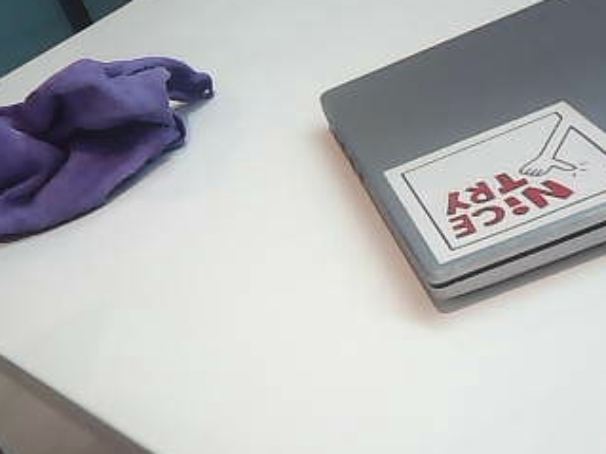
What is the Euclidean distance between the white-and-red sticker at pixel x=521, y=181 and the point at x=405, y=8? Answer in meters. Just about 0.333 meters.
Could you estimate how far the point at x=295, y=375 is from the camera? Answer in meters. Close to 0.350 meters.
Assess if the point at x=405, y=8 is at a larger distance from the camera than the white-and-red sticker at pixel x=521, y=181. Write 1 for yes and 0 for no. 1
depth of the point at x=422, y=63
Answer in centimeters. 52.8 centimeters, roughly.
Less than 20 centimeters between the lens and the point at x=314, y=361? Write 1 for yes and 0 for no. 0
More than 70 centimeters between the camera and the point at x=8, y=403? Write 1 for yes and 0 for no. 1
